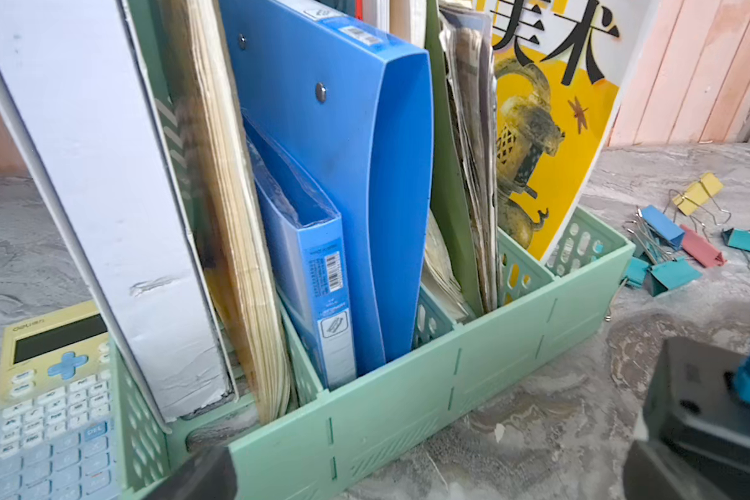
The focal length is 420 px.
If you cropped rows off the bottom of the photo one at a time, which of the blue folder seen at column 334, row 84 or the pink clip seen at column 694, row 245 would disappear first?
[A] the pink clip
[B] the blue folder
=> [A] the pink clip
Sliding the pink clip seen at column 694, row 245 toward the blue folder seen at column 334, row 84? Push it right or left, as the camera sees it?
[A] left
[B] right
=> [A] left
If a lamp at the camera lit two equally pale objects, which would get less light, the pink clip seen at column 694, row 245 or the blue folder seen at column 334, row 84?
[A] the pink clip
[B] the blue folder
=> [A] the pink clip
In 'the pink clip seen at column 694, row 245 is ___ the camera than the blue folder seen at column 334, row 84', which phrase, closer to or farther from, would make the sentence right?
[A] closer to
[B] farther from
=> [B] farther from
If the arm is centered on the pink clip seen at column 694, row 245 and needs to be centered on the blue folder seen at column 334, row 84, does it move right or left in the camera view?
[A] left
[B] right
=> [A] left
